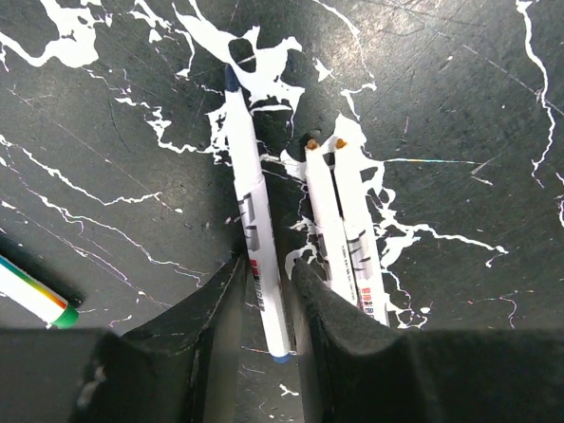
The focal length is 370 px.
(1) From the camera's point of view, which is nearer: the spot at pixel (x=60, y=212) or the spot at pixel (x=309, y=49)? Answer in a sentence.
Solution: Between the spot at pixel (x=60, y=212) and the spot at pixel (x=309, y=49), the one more in the foreground is the spot at pixel (x=309, y=49).
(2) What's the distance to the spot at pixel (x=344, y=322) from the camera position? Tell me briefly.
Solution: The spot at pixel (x=344, y=322) sits 0.080 meters from the camera.
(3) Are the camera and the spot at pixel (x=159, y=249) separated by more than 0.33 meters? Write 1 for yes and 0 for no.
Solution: 0
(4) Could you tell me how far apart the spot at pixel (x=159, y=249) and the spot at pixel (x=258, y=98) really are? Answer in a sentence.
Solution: As the crow flies, the spot at pixel (x=159, y=249) to the spot at pixel (x=258, y=98) is 0.070 meters.
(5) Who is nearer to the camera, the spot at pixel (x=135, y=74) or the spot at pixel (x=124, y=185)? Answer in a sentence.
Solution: Of the two, the spot at pixel (x=135, y=74) and the spot at pixel (x=124, y=185), the one nearest the camera is the spot at pixel (x=135, y=74).
